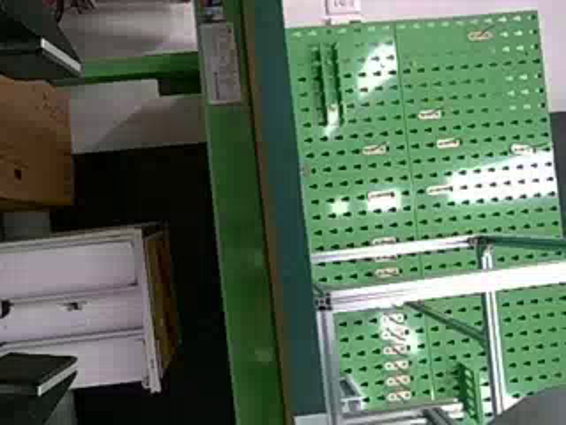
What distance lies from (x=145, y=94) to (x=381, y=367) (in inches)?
47.80

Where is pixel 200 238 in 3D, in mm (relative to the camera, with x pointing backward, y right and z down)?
(-1254, -274, 85)

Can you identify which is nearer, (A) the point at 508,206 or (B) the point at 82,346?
(B) the point at 82,346

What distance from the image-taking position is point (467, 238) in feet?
2.658

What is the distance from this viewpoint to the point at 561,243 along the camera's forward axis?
607mm

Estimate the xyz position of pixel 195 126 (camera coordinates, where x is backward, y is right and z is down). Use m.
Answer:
(-1.325, -0.308, -0.301)

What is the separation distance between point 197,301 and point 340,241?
508mm

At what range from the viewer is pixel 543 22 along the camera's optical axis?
1466 mm

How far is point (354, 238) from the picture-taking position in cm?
125.1

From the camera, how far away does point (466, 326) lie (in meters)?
0.896

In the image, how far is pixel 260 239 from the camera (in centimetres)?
47.0

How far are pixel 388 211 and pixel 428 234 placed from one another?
0.510ft

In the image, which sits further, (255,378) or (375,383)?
(375,383)

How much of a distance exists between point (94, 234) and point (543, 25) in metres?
1.693

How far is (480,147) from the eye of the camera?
4.290 ft

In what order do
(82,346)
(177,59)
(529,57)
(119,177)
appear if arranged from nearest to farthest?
1. (82,346)
2. (177,59)
3. (119,177)
4. (529,57)

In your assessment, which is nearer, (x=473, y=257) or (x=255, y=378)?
(x=255, y=378)

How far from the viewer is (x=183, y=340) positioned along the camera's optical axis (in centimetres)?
123.1

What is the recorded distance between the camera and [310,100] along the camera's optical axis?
1249mm

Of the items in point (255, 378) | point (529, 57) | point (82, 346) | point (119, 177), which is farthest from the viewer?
point (529, 57)

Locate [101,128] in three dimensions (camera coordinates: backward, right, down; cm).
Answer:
(-128.7, -63.0, -29.2)

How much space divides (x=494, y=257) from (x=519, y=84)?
1.942 feet

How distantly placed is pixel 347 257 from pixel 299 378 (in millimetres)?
488
